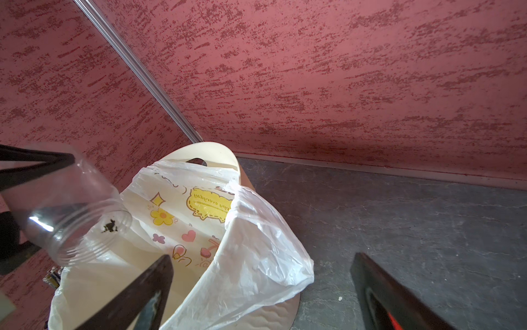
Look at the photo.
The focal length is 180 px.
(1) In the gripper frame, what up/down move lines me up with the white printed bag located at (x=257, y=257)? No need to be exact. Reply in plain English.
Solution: For the arm to point straight at the white printed bag located at (x=257, y=257), its up/down shift in the tool frame is 7 cm down.
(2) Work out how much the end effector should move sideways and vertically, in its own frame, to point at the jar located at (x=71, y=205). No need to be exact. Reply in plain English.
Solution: The alignment correction needed for the jar located at (x=71, y=205) in the end effector's frame is 17 cm left and 2 cm down.
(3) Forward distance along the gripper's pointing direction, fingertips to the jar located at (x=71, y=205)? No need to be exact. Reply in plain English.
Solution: Only counting the approach direction, the jar located at (x=71, y=205) is forward of the fingertip plane by 7 cm.
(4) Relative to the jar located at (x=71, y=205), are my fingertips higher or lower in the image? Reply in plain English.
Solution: In the image, the fingertips appear lower than the jar located at (x=71, y=205).
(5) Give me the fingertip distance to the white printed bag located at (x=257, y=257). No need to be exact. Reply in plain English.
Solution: The straight-line distance between the gripper tips and the white printed bag located at (x=257, y=257) is 10 cm.
